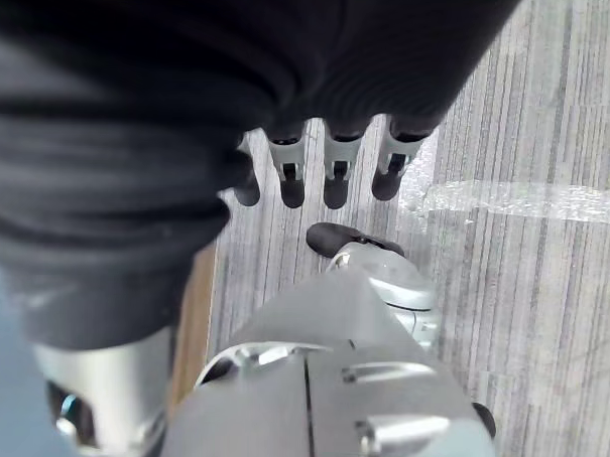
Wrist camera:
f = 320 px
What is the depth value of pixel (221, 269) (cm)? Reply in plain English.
Estimated at 64.1cm.
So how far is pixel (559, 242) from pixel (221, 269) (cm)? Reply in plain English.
Roughly 58.5cm in a straight line.
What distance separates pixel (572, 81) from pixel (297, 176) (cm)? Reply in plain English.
approx 57.7cm
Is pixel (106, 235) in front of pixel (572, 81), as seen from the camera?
yes
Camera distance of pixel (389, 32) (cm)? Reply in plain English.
The camera is 6.7cm from pixel (389, 32).
